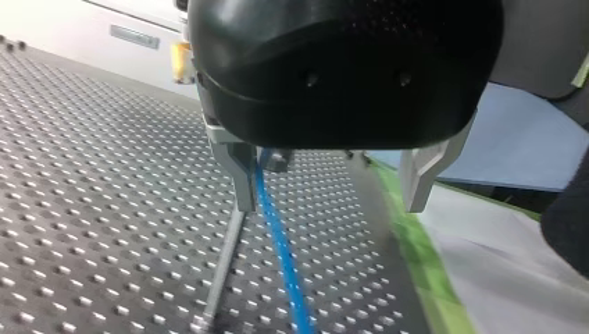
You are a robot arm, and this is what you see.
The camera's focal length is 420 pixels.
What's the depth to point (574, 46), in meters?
About 1.004 m from the camera.
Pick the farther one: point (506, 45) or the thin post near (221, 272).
Point (506, 45) lies farther out.
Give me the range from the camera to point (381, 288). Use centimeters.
Close to 33.6 cm.
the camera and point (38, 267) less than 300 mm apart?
yep
